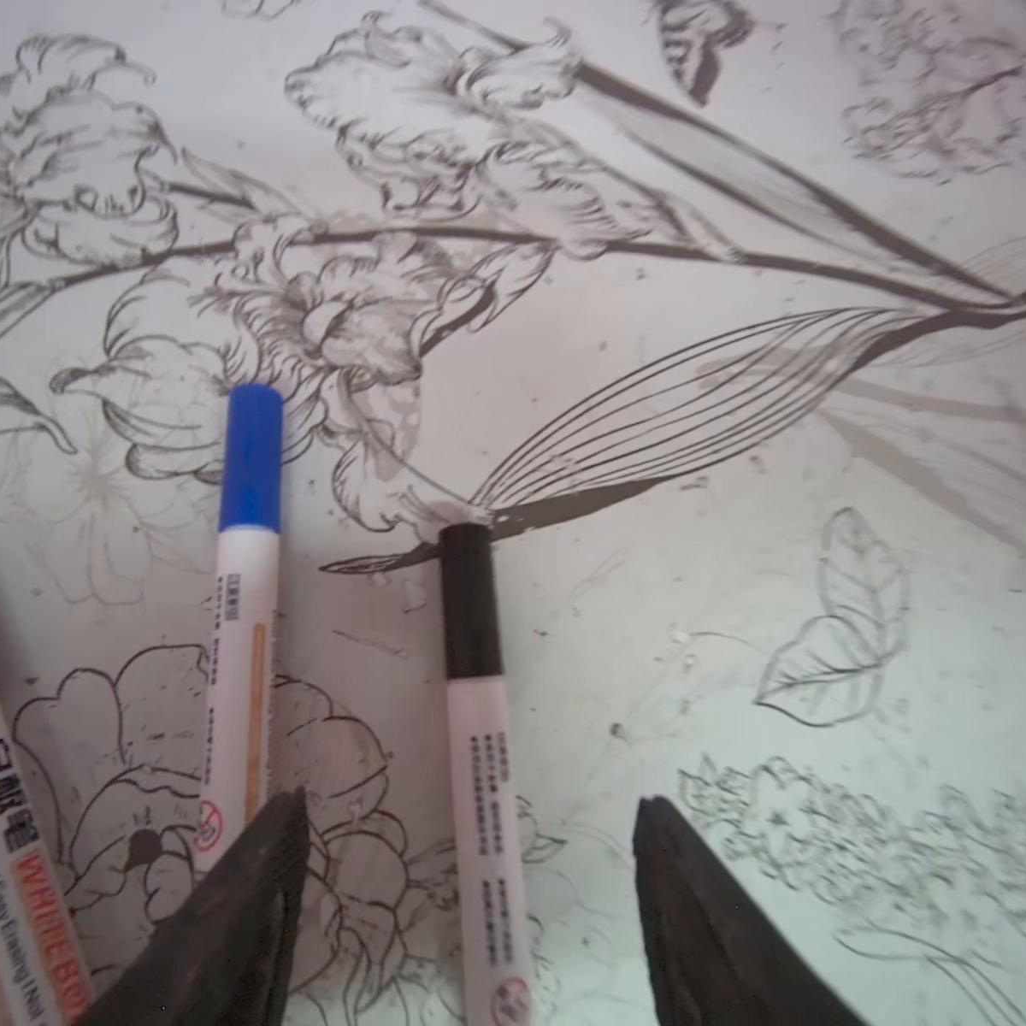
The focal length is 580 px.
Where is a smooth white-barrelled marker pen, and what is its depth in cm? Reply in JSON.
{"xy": [498, 959], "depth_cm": 11.7}
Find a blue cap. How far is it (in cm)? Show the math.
Pixel: (254, 400)
Opposite edges: (249, 525), (255, 384)
Size in the image = sqrt((255 - 249)**2 + (525 - 384)**2) = 141 px
Actual size ~ 3.3 cm
Depth = focal length * actual size / size in the image = 580 * 3.3 / 141 = 13.6 cm
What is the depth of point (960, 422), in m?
0.193
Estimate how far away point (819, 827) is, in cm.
14.6
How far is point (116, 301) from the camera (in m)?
0.155
